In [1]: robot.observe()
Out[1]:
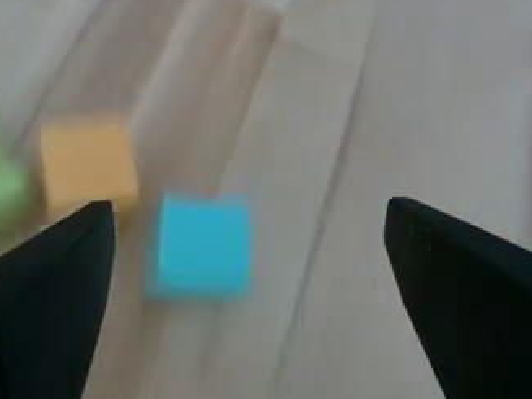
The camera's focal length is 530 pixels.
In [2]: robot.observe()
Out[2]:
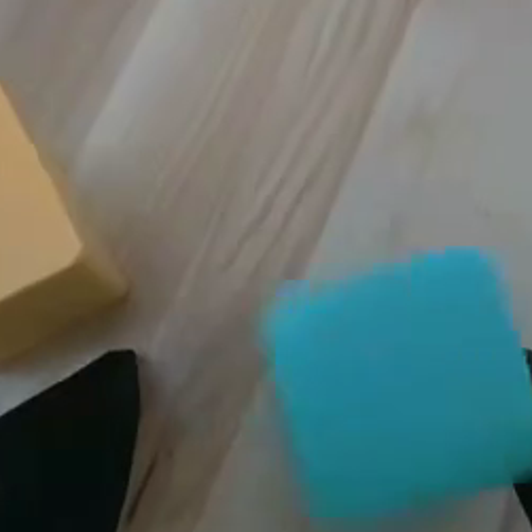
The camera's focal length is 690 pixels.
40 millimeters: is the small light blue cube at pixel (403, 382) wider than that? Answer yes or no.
No.

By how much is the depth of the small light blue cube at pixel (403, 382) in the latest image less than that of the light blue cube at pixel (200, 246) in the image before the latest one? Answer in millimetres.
89 millimeters.

